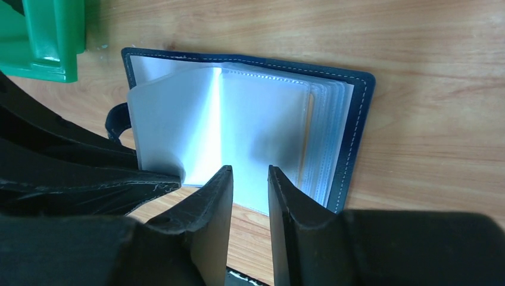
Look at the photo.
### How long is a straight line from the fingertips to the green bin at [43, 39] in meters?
0.175 m from the fingertips.

